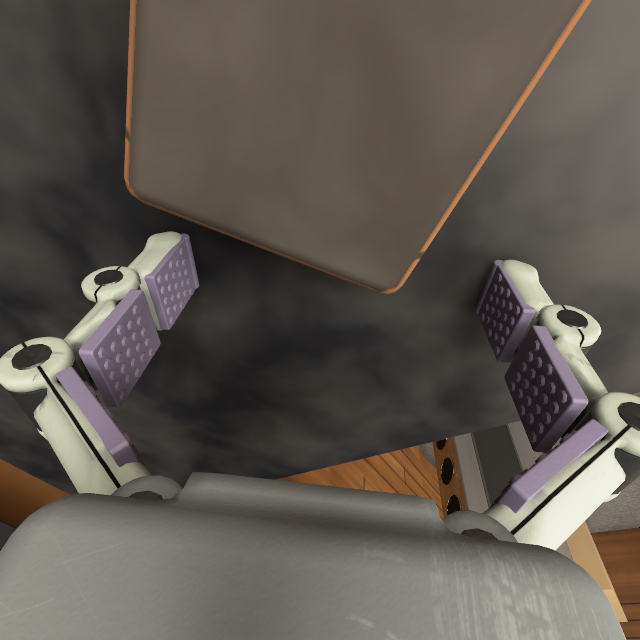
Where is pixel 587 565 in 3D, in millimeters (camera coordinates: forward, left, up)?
(1701, -1213, -1113)

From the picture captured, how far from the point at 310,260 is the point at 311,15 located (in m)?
0.05

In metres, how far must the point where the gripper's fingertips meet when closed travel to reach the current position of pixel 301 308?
0.02

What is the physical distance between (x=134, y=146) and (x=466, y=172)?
76 millimetres

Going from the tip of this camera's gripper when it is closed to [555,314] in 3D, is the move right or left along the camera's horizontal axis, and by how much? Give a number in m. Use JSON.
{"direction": "right", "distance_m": 0.059}

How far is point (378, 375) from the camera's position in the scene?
0.17m

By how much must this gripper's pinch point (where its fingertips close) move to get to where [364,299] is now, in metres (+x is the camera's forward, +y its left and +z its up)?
(0.006, -0.011, -0.010)

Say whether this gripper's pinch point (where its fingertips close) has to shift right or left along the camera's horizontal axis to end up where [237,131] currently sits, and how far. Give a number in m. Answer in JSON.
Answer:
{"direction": "left", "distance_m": 0.024}

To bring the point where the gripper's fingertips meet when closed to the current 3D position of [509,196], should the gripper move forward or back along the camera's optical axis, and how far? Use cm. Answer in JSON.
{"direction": "back", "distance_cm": 2.4}

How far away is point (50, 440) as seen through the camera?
0.08 meters

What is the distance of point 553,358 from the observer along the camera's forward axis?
0.09m

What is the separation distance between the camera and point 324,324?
15.5cm

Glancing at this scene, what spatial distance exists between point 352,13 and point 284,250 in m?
0.05

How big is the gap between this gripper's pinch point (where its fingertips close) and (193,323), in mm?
68

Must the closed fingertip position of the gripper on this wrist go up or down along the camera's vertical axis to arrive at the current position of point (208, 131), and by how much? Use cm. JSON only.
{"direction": "up", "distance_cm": 2.3}

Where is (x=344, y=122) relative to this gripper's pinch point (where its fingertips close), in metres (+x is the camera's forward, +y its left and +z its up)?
(-0.060, 0.001, 0.023)

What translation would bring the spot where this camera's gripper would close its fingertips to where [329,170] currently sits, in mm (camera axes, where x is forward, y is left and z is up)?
(-53, 4, 16)

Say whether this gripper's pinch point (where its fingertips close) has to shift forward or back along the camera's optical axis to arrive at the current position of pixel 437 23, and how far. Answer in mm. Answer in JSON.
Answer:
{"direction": "back", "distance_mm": 72}

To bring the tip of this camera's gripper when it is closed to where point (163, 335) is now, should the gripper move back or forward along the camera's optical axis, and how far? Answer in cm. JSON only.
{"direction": "forward", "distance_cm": 3.0}

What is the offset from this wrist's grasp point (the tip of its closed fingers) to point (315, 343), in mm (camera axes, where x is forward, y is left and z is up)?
(24, 8, -28)
